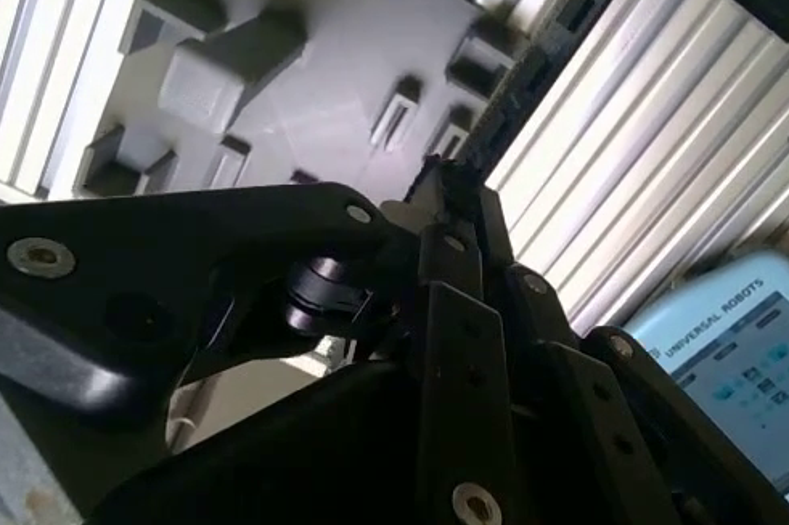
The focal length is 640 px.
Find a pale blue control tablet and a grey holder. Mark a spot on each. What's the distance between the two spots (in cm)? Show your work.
Pale blue control tablet: pixel (788, 376), depth: about 44.3 cm
Grey holder: pixel (174, 15), depth: about 32.4 cm
Gap across the image: about 43.6 cm
Depth gap = 44.3 - 32.4 = 11.9 cm
Total distance = sqrt(gap across the image^2 + depth gap^2) = sqrt(43.6^2 + 11.9^2) = 45.2 cm
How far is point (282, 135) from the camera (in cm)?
39.1
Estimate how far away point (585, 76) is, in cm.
37.9
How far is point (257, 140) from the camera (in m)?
0.393
